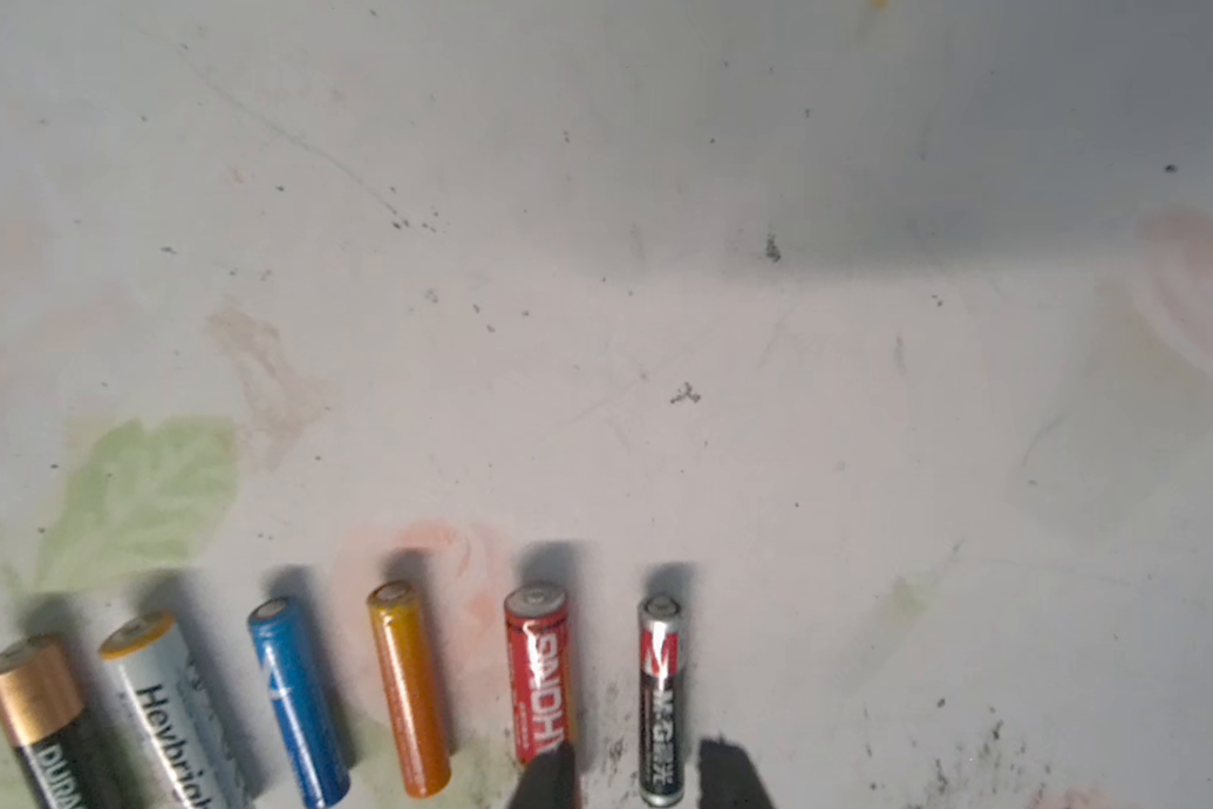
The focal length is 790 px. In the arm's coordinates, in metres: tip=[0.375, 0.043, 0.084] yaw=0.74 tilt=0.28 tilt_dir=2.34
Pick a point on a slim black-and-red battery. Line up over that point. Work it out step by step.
Slim black-and-red battery: at (658, 614)
Spot straight below the gripper: (619, 512)
Error right in the picture ≈ 0.009 m
Error up in the picture ≈ -0.019 m
Picture right, in the arm's axes = (cos(yaw), sin(yaw)) = (cos(0.74), sin(0.74)) = (0.738, 0.674)
Picture up, in the arm's axes = (-sin(yaw), cos(yaw)) = (-0.674, 0.738)
Move = error right × picture right + error up × picture up = 0.009 × (0.738, 0.674) + (-0.019) × (-0.674, 0.738) = (0.019, -0.008) m
Target = tip + move = (0.375, 0.043) + (0.019, -0.008) = (0.394, 0.035) m
Length of the move = √(0.019² + (-0.008)²) = 0.021 m
Lined up already (within 0.02 m)? 0.021 ≥ 0.02, so no
